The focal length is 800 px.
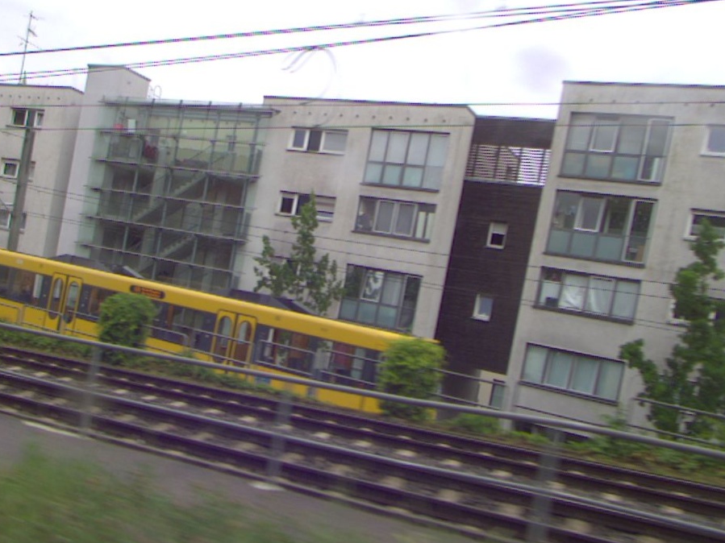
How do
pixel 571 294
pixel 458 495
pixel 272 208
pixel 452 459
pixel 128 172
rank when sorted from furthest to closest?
pixel 128 172 > pixel 272 208 > pixel 571 294 > pixel 452 459 > pixel 458 495

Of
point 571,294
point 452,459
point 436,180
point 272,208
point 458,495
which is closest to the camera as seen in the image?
point 458,495

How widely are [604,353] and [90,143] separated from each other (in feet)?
83.8

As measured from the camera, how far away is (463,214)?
32388 mm

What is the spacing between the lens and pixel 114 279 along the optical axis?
25.9 metres

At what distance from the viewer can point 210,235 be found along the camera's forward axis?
34.7m

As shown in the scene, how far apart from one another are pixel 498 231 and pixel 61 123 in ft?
76.8

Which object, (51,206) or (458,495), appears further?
(51,206)

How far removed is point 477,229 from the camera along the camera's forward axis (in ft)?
105

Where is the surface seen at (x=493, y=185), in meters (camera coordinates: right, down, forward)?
(4.95, -3.16, 32.02)

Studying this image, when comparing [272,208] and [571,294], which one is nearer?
[571,294]

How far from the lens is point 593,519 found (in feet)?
26.7

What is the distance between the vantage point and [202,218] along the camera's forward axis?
35434mm

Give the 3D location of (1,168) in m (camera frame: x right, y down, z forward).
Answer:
(-19.91, -5.50, 42.22)

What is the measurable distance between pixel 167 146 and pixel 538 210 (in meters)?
18.1

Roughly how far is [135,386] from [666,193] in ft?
68.9

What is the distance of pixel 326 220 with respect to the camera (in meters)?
33.7

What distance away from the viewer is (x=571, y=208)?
31.1 meters

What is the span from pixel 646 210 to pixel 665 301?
3.60 metres

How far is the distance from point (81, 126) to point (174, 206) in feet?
22.2

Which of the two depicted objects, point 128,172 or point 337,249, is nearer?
point 337,249

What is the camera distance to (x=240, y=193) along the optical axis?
38.7 metres

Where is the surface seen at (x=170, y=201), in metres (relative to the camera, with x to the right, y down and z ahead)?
(-8.95, -3.15, 36.49)
